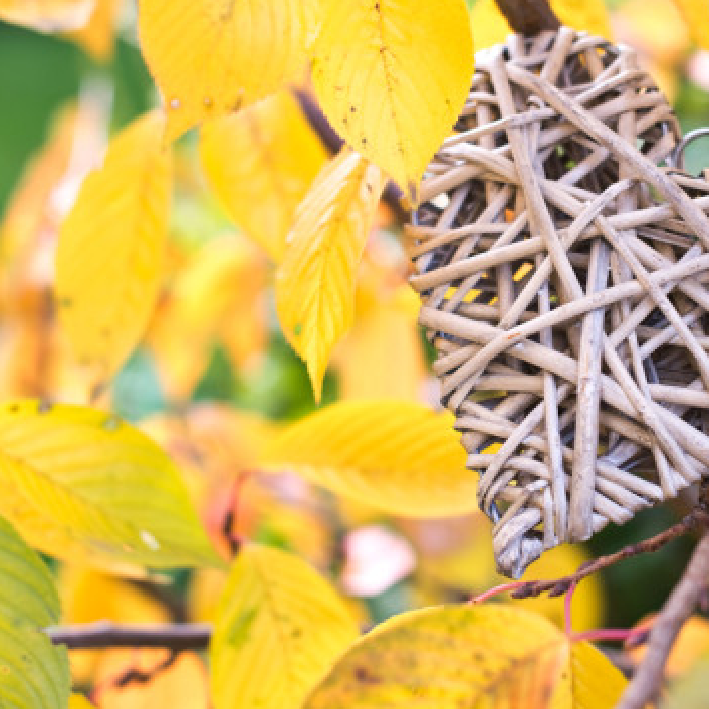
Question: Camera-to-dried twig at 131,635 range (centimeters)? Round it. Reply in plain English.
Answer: It's roughly 50cm from the lens.

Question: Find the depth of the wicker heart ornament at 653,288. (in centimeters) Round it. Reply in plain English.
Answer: Approximately 36cm.

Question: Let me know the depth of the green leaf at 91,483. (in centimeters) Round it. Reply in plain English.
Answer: Looks like 43cm.

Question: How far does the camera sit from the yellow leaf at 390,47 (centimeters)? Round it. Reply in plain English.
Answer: I'd estimate 37cm.

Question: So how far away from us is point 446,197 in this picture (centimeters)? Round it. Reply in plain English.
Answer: Roughly 39cm from the viewpoint.

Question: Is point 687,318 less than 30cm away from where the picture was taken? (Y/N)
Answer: N

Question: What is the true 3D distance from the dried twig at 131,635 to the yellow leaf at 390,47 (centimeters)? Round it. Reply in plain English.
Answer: About 24cm.

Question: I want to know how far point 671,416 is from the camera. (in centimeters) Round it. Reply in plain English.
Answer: It's about 36cm away.

